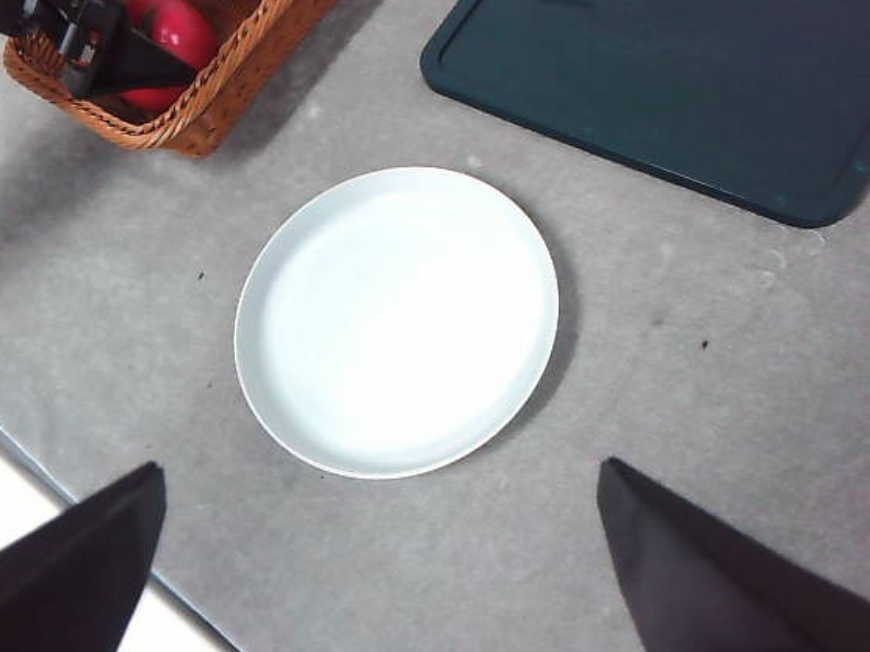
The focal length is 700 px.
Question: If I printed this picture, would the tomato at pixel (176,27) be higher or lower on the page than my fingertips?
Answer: Higher

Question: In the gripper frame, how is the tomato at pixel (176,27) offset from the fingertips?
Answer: 13.3cm left, then 7.9cm up, then 38.9cm forward

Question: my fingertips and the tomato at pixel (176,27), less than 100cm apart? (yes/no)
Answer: Yes

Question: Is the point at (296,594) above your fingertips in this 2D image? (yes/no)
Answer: No

